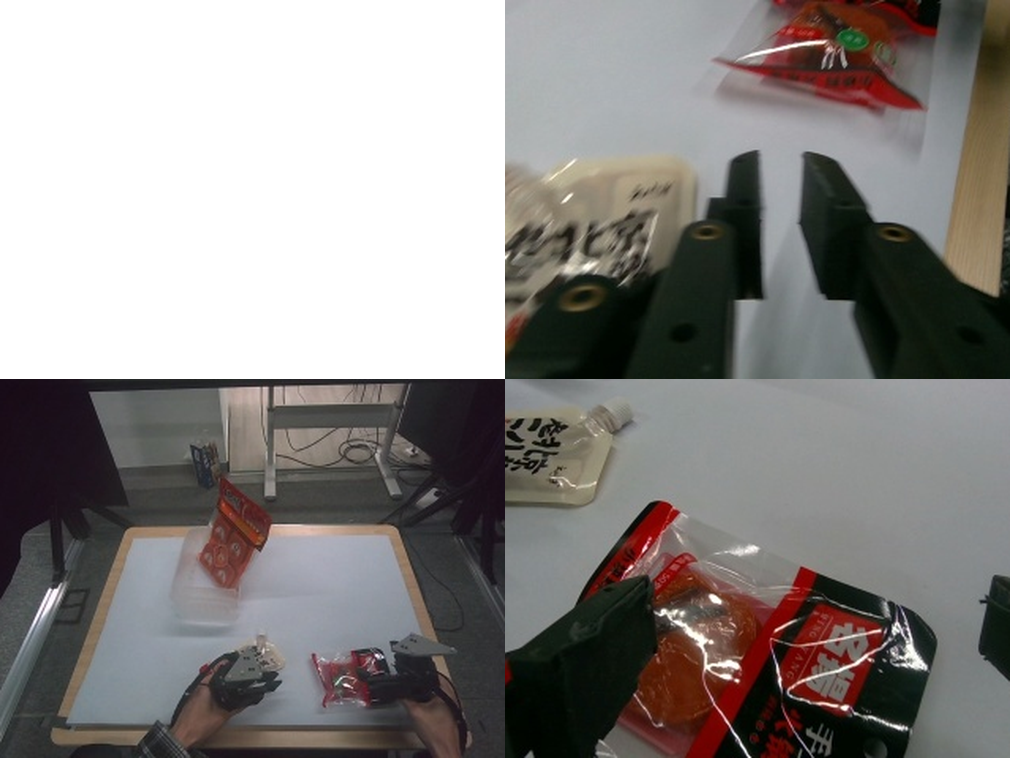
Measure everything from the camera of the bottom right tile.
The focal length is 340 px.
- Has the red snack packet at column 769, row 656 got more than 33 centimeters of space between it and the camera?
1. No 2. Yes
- 1.
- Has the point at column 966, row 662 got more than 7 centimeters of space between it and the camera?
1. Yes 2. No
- 1.
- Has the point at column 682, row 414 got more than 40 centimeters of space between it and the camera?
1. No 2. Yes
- 1.
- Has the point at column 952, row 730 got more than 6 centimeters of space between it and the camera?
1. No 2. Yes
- 2.
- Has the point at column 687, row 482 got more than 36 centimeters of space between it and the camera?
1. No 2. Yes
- 1.
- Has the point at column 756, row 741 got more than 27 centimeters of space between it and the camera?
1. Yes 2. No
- 2.
